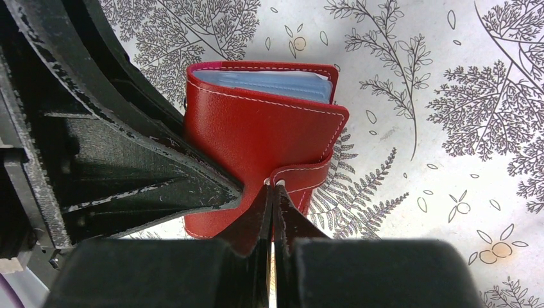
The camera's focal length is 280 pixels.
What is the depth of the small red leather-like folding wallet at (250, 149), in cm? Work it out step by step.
Physical span ≈ 6.6 cm
Endpoints: (200, 149), (332, 149)
Apparent span = 332 - 200 = 132 px
Depth = focal length * physical span / apparent span = 280 * 6.6 / 132 = 14.0 cm
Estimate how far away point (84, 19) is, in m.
0.100
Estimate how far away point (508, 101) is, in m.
0.136
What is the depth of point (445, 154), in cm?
15.1
